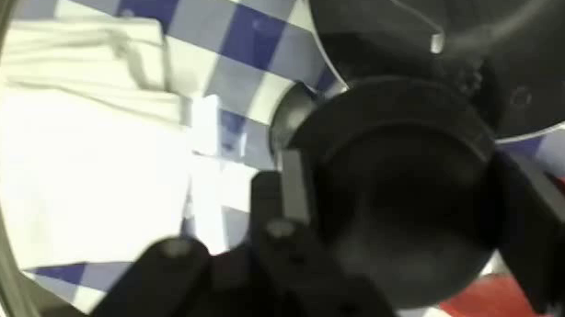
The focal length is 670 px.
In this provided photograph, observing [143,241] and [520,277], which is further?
[143,241]

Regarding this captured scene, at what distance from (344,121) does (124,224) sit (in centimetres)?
40.9

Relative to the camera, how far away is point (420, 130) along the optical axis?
0.517 ft

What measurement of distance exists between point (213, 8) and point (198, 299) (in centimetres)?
41.1

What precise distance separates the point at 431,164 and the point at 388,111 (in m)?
0.02

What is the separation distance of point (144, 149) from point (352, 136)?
0.37 m

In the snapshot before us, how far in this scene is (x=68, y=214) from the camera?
0.53 m

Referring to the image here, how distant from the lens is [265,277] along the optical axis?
11.6 cm

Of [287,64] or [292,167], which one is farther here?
[287,64]

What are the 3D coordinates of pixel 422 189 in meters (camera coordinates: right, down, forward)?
(0.032, 0.007, 0.158)

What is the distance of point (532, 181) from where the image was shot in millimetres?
150

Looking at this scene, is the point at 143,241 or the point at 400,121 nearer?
the point at 400,121

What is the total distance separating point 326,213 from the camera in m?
0.16

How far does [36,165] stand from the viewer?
19.93 inches

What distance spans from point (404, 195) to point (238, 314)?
57 millimetres

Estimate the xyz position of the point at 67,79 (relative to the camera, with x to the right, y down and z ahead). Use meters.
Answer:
(-0.157, -0.058, 0.488)

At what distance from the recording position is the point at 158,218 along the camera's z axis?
54.5cm

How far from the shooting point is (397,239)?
16.0 cm

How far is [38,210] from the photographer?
1.720 ft

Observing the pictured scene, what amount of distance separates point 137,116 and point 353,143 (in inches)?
14.25

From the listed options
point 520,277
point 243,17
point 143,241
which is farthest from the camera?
point 143,241

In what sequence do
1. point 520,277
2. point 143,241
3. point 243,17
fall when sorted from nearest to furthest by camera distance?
1. point 520,277
2. point 243,17
3. point 143,241

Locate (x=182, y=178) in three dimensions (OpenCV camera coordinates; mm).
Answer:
(-78, 16, 528)
